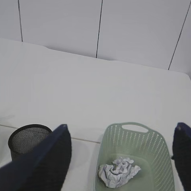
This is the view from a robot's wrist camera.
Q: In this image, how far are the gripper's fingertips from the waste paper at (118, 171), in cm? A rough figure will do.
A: 35 centimeters
